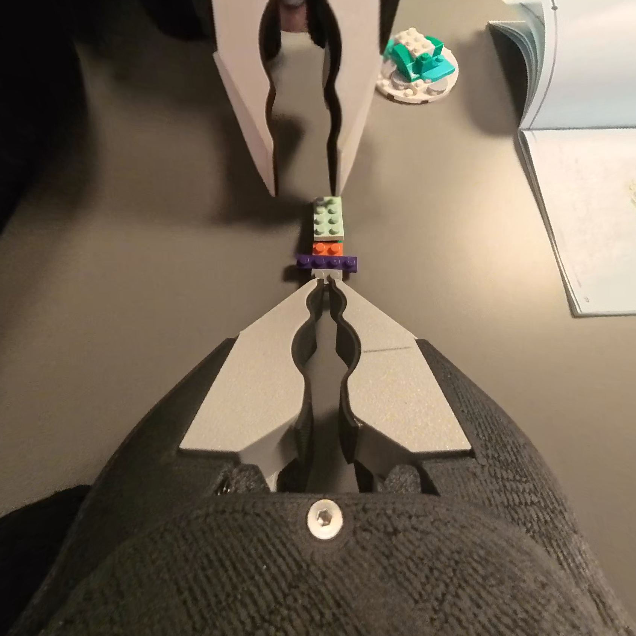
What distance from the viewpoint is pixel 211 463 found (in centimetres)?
6.5

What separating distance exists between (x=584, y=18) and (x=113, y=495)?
11.89 inches

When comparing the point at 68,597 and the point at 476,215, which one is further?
the point at 476,215

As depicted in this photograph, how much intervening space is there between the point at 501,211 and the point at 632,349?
3.86 inches

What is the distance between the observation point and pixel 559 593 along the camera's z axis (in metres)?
0.042

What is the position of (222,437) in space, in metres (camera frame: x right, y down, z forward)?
(-0.021, 0.026, 0.069)

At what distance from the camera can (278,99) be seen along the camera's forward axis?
20.4cm

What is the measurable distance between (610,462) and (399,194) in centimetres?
16.9

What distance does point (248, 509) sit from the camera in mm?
53

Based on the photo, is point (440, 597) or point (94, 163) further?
point (94, 163)

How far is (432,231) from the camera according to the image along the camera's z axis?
0.172 m

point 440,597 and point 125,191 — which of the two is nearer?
point 440,597

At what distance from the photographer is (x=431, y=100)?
0.658ft

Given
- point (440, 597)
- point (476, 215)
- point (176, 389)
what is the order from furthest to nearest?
point (476, 215)
point (176, 389)
point (440, 597)

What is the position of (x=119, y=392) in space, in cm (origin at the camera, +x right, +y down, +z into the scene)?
(-9.3, 3.5, 14.9)

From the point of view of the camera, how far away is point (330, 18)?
13.0 centimetres

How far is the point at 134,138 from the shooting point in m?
0.195

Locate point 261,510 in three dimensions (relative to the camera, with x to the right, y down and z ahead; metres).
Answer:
(-0.009, 0.032, 0.053)

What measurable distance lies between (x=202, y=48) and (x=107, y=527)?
0.956 ft

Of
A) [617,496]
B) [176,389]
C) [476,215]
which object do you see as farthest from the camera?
[476,215]

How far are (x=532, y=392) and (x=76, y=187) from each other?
27.6 cm

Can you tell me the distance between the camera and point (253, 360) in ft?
0.294

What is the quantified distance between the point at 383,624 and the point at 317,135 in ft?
0.728
